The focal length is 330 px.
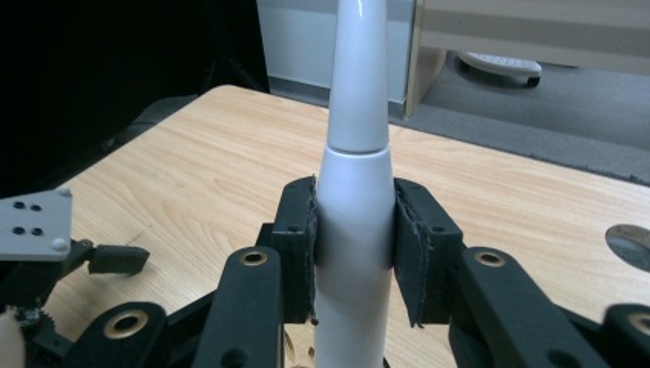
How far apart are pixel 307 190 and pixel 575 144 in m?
1.467

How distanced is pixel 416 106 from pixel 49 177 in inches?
58.76

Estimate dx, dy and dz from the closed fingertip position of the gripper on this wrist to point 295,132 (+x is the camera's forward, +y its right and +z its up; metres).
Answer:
(0.313, -0.046, 0.072)

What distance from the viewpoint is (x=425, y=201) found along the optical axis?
3.45 inches

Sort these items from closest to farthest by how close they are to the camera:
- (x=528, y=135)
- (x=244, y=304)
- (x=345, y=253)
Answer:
(x=244, y=304), (x=345, y=253), (x=528, y=135)

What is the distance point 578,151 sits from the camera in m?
1.196

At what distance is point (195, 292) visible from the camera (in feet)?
0.892

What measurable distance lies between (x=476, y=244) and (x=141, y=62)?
4.934 ft

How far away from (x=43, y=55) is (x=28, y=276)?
126.6cm

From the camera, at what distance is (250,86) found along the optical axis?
1.427 meters

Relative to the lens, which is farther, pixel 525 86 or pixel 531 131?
pixel 525 86

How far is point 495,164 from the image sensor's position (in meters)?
0.357

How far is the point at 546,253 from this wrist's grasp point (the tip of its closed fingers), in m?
0.245

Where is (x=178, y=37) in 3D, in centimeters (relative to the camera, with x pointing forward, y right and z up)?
(146.1, -64.3, 64.5)

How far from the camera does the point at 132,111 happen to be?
141.9cm

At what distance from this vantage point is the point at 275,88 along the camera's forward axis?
5.541ft

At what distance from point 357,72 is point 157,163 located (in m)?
0.386

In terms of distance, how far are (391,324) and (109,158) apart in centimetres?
38.6

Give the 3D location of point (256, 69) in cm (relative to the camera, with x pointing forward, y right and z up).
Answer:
(153.9, -31.3, 52.7)

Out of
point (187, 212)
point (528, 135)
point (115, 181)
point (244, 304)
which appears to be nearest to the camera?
point (244, 304)

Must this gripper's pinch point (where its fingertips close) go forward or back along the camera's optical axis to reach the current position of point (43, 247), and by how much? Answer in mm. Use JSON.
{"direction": "forward", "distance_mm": 50}

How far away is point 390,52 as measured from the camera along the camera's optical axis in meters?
1.302

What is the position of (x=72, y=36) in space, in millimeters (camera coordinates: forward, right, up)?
(1124, -855, 502)

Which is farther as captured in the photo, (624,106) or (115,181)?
(624,106)

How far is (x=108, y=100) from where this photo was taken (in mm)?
1313

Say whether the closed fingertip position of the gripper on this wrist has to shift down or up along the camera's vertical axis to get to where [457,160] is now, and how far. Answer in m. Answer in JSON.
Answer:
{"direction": "up", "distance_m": 0.032}

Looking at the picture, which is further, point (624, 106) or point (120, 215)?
point (624, 106)
